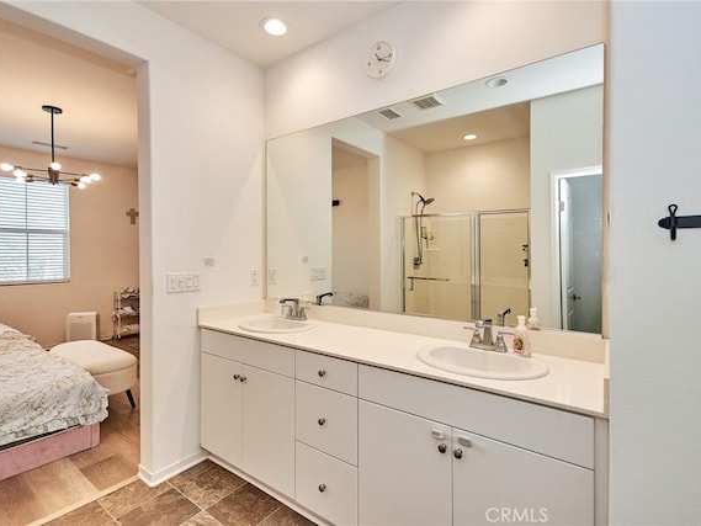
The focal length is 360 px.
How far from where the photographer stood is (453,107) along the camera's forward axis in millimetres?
1813

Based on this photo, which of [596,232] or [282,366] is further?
[282,366]

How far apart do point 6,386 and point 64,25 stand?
2174mm

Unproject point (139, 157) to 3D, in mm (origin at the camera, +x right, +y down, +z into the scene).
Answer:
(-1191, -598, 1997)

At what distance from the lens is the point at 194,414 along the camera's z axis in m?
2.20

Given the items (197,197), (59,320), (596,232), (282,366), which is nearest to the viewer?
(596,232)

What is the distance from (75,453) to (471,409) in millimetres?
2599

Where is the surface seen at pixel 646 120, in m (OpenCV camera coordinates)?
(0.76, -0.37, 0.92)

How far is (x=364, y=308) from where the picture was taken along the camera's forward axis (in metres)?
2.20

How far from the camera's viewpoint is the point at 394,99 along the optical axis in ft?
6.44

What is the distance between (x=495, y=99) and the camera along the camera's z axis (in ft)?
5.58

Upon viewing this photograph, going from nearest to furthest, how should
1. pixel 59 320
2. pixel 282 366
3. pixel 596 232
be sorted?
pixel 596 232 → pixel 282 366 → pixel 59 320

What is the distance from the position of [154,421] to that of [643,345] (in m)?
2.27

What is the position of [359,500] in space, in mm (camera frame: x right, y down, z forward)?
(35, 999, 1492)

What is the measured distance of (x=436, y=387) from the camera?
128 centimetres

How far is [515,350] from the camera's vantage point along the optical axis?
1528 mm

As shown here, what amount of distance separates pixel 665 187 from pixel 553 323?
83cm

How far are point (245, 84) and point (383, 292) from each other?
1.73 meters

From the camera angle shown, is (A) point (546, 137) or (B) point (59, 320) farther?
(B) point (59, 320)

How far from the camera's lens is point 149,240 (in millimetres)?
1972

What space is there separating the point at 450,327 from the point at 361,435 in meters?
0.69

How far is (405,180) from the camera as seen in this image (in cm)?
203
